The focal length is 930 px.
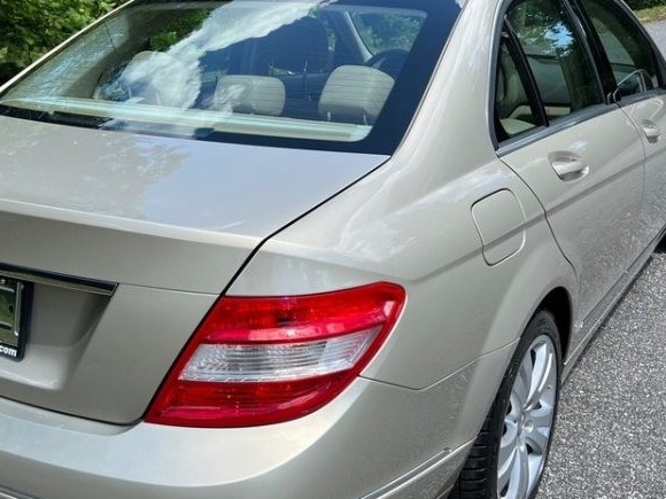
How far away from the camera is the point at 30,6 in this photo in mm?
11573

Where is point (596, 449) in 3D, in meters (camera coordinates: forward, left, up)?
(3.27, -0.91, -0.69)

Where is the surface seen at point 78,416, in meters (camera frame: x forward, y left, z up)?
(1.95, 0.54, -0.36)

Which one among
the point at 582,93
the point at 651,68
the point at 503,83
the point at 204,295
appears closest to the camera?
the point at 204,295

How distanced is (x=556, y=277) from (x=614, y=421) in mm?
1037

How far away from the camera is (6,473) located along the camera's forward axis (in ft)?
6.39

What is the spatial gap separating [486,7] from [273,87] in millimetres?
689

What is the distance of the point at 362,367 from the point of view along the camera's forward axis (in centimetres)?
191

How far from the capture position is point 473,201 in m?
2.32

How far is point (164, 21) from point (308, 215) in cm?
150

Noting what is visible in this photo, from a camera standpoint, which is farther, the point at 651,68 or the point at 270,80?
the point at 651,68

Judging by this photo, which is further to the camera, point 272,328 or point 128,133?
point 128,133

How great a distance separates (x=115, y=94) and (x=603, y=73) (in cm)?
182

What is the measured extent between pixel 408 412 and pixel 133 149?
3.02 feet

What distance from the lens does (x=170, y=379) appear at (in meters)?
1.86

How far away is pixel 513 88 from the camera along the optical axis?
2786 millimetres

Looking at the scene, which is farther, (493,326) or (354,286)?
(493,326)

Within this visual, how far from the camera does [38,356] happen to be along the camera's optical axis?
200 centimetres

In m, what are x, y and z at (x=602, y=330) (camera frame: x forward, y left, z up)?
(4.29, -1.22, -0.37)

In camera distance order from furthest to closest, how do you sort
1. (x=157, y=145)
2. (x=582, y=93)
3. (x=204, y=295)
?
(x=582, y=93) > (x=157, y=145) > (x=204, y=295)

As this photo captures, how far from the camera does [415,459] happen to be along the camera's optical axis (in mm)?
2120

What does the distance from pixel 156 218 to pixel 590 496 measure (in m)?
1.81

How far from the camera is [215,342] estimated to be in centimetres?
183
